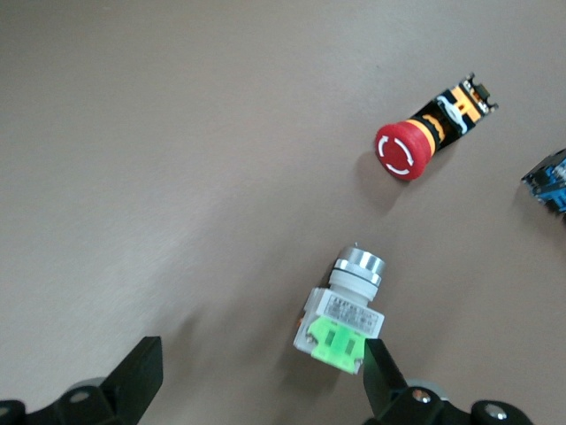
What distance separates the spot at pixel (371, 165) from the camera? 238 mm
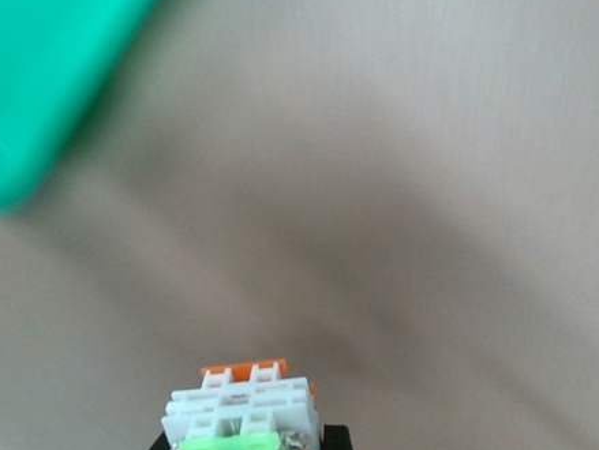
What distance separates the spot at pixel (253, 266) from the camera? 229 mm
